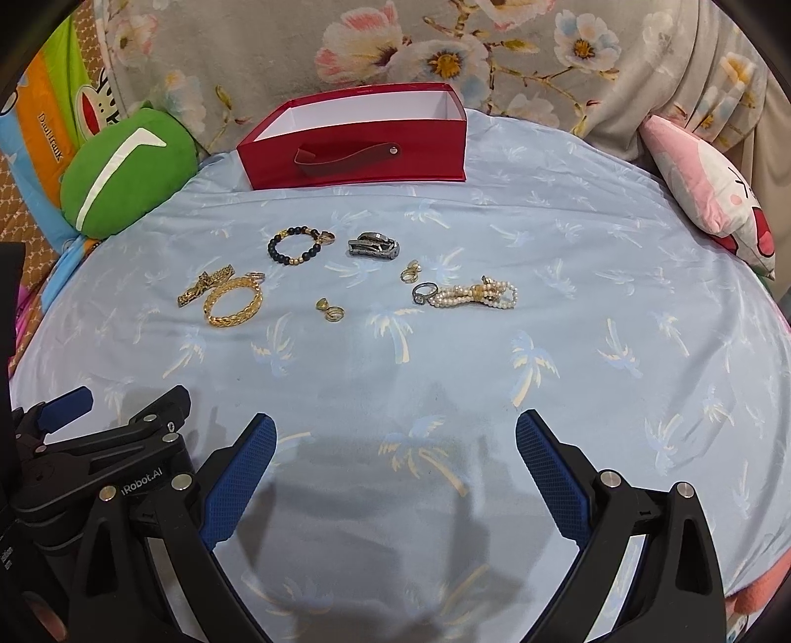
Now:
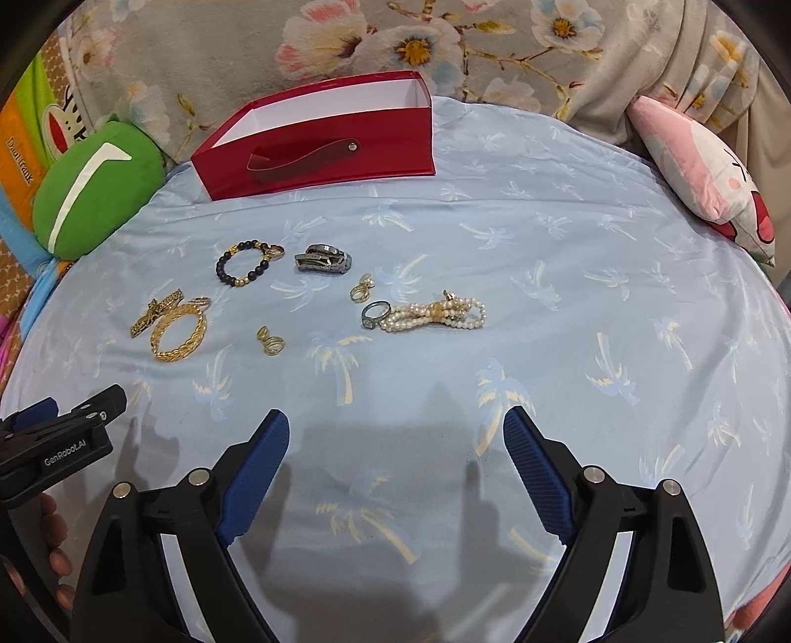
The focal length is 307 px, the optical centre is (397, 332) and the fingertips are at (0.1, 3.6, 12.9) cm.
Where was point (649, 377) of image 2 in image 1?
[651, 357]
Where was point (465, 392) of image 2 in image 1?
[502, 357]
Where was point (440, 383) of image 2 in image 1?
[481, 349]
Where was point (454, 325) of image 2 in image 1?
[491, 304]
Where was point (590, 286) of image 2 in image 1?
[600, 282]
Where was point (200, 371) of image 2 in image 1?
[258, 335]
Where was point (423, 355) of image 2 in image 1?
[466, 326]
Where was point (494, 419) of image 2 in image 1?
[526, 379]
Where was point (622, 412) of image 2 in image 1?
[627, 382]
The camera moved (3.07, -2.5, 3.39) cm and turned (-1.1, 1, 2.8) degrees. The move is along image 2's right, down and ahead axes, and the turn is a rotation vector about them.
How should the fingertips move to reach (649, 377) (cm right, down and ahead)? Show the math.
Match in image 1: (651, 357)
Lens distortion: too large to triangulate
Estimated depth ≈ 16.3 cm
Right of the camera ≈ 18.2 cm
Down from the camera ≈ 3.2 cm
Offset = (right, down, depth) - fingertips = (18.2, 3.2, 16.3) - (0.1, 3.6, 12.9) = (18.1, -0.4, 3.4) cm
If I closed now, would that point be between the fingertips? no
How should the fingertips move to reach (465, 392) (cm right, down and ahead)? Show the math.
Match in image 1: (502, 357)
Lens distortion: small
Without the rotation = (502, 357) rotated by (1.1, -1, -2.8) degrees = (497, 346)
Disparity in y = 346 - 392 = -46 px
Pixels from centre = 346 - 332 = 14 px
Depth = (focal length × move down - pixels from centre × move ahead) / disparity = (307 × (-2.5) - 14 × 3.39) / (-46) = (-767.5 - 47.46) / (-46) = -814.96 / (-46) = 17.7 cm
Right of the camera ≈ 4.1 cm
Down from the camera ≈ 3.6 cm
Offset = (right, down, depth) - fingertips = (4.1, 3.6, 17.7) - (0.1, 3.6, 12.9) = (4.0, 0.0, 4.8) cm
If I closed now, would that point be between the fingertips? no
